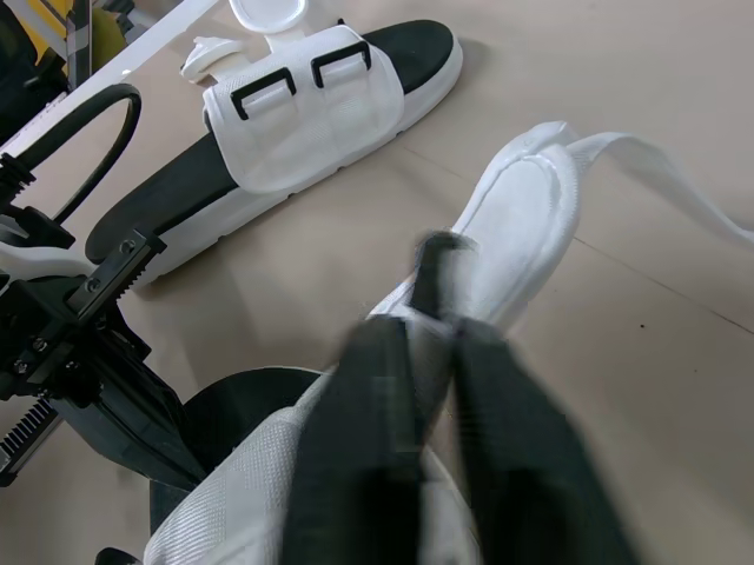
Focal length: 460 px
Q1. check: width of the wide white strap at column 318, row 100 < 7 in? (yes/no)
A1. yes

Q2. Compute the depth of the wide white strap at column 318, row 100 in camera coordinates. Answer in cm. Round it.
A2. about 25 cm

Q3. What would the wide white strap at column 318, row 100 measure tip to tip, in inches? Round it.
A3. about 4 in

